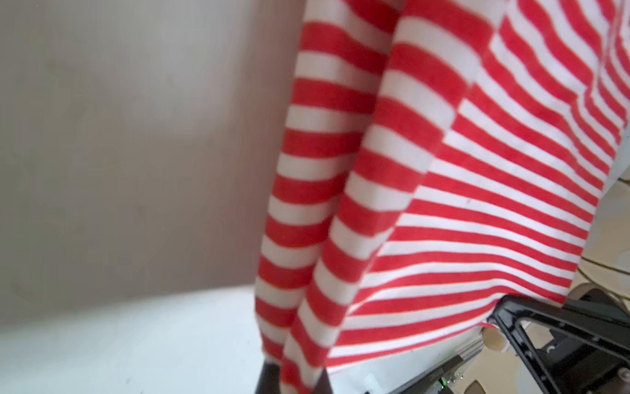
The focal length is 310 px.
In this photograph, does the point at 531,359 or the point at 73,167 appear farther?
the point at 531,359

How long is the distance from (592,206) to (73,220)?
260 mm

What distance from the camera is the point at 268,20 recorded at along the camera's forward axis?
0.212 ft

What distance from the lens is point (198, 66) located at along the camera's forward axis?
62 millimetres

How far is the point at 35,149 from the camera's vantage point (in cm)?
5.4

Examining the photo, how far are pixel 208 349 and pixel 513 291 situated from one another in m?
0.168

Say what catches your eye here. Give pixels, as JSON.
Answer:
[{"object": "striped cloth", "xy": [450, 150]}]

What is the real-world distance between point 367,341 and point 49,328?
0.334 ft

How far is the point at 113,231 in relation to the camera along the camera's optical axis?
2.87 inches

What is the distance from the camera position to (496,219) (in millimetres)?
140

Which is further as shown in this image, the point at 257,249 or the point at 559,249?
the point at 559,249

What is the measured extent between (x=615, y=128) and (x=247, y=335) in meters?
0.214

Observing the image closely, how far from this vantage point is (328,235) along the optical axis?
8.1 centimetres

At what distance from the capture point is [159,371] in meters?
0.112

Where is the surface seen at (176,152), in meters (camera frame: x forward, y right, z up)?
(0.070, -0.033, 0.010)

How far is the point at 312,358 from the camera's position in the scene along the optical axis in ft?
0.255

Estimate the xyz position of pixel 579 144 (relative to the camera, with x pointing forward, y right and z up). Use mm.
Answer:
(160, 128, 24)

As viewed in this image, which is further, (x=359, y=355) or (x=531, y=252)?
(x=531, y=252)
